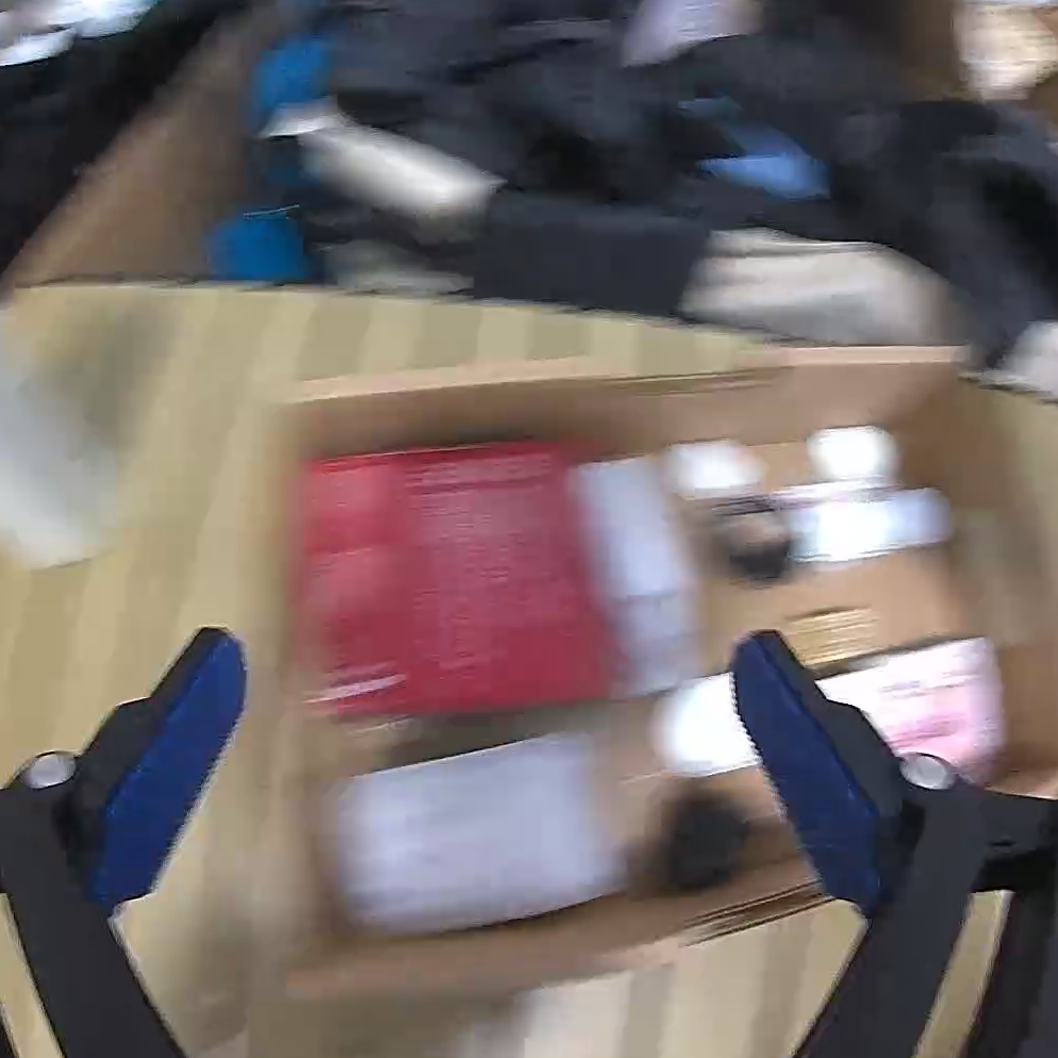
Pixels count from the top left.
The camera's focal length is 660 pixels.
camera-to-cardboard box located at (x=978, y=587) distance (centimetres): 24.6
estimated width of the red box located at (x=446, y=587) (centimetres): 10.7
